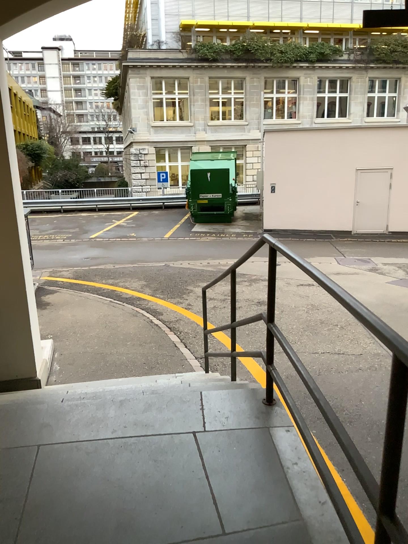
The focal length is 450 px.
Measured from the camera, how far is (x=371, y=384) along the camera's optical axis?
4.60 metres

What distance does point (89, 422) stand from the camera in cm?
236

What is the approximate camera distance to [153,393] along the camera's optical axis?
2670 mm

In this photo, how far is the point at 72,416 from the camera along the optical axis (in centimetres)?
242

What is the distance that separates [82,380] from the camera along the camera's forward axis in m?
4.14

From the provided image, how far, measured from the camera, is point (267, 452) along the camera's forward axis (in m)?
2.11

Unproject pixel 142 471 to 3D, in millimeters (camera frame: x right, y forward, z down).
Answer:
(-268, 1988, 906)

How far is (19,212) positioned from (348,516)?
3.65m

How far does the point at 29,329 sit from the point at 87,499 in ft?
8.97

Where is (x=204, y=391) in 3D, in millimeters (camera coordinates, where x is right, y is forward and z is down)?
(5, 2707, 750)

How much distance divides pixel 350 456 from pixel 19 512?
132 centimetres

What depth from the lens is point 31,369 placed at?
4.32 meters

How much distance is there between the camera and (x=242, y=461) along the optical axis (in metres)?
2.05

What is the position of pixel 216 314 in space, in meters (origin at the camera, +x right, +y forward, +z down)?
(0.15, 4.85, 0.52)

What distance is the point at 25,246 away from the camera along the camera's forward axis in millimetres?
4242

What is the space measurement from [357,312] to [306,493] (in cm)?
105

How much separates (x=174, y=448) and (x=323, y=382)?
2791 mm
